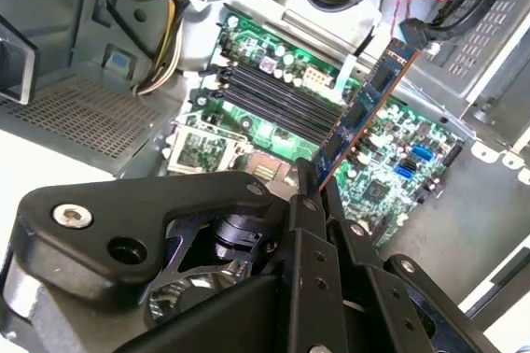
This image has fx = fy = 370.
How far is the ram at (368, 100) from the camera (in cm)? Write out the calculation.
Actual size ≈ 5.8 cm
Edge pixels: (318, 175), (407, 43)
Size in the image = √((407 - 318)² + (175 - 43)²) = 159 px
Depth = focal length × actual size / size in the image = 370 × 5.8 / 159 = 13.5 cm
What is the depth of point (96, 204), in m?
0.075
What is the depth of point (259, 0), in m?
0.295
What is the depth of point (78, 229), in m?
0.068
